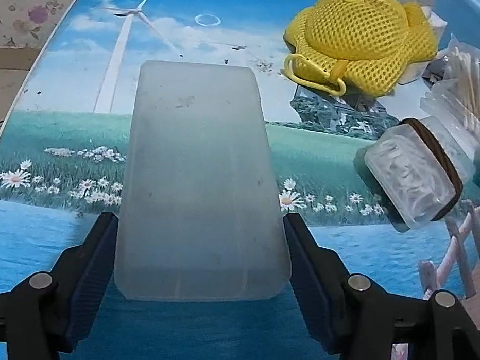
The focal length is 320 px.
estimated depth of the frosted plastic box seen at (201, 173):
12.2 centimetres
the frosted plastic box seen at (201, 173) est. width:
6.0 centimetres
